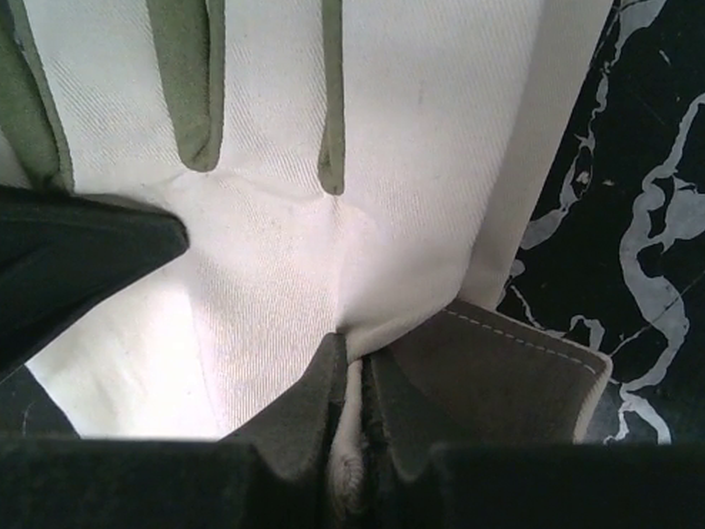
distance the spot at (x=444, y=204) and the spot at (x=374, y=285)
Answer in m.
0.027
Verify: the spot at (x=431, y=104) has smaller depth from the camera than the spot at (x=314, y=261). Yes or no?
Yes
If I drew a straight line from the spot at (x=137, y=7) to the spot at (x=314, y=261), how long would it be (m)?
0.073
